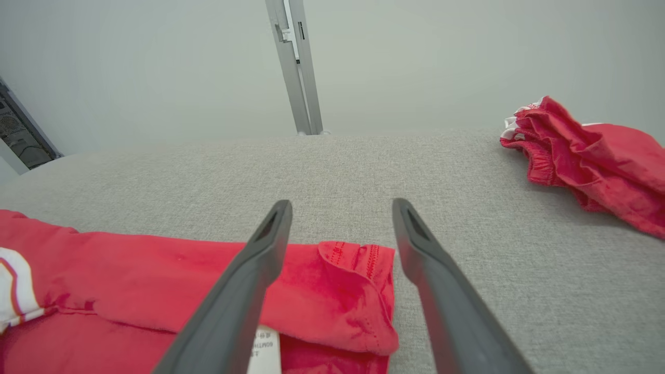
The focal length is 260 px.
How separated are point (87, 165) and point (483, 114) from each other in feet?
2.702

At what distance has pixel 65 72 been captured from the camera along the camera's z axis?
0.721m

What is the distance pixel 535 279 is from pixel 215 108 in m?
0.778

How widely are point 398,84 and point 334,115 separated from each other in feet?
0.580

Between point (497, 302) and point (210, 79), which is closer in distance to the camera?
point (497, 302)

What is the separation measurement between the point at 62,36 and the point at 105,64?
133 mm

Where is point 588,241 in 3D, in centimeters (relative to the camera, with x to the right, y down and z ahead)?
(19.5, 4.3, 18.5)

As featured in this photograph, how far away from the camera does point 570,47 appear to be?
50.3 centimetres

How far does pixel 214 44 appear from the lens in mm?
617

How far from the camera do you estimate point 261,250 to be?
0.078 meters

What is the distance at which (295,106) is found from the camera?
685 millimetres

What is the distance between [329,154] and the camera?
0.338 metres

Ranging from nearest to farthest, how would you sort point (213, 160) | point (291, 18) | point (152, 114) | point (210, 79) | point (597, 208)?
point (597, 208), point (213, 160), point (291, 18), point (210, 79), point (152, 114)

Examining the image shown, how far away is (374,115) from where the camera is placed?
664 millimetres

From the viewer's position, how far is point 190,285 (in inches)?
6.97

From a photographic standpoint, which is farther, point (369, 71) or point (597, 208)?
point (369, 71)

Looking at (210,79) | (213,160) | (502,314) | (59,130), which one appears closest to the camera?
(502,314)

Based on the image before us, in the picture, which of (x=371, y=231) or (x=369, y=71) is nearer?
(x=371, y=231)

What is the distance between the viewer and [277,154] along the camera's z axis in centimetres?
35.7

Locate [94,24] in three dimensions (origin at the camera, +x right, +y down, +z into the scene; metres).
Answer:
(-0.609, -0.416, 0.624)

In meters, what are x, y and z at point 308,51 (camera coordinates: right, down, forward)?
(-0.052, -0.313, 0.597)

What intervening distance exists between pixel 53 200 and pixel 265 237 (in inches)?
17.25

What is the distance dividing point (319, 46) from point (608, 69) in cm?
63.0
